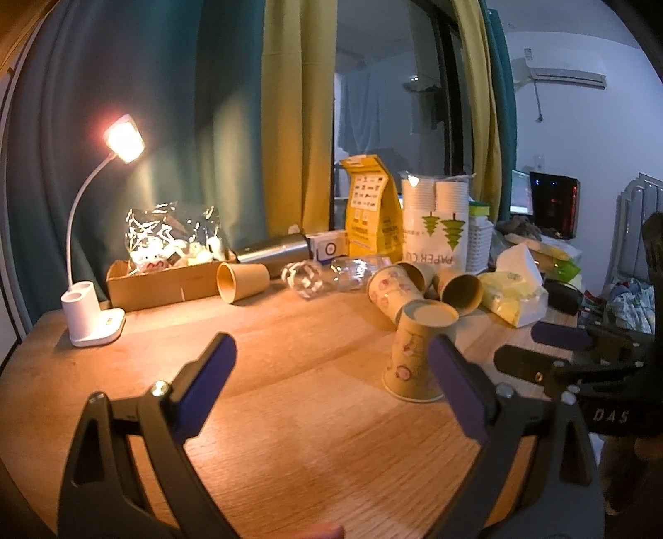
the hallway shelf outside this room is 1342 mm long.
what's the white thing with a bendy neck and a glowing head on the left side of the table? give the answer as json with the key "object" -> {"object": "desk lamp"}
Which object lies further away from the lens, pixel (316, 489) or pixel (362, 318)? Use a full sentence. -> Of pixel (316, 489) and pixel (362, 318), the camera is farther from pixel (362, 318).
Need depth of the inverted cup at (415, 353) from the camera. (in centimetres) Round it. Use a full sentence. -> Along the camera's viewing axis, the inverted cup at (415, 353) is 20 centimetres out.
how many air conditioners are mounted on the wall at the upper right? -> just one
What distance separates pixel (177, 296) from the camera? (in centimetres) Round it. Use a full sentence. -> The camera sees pixel (177, 296) at a depth of 40 centimetres.
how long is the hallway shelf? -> the hallway shelf is 1342 mm long.
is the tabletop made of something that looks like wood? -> yes, the tabletop has a wood-grain look.
Need depth of pixel (408, 416) from the camera. (in centimetres) Round it. Use a full sentence. -> Along the camera's viewing axis, pixel (408, 416) is 19 centimetres out.
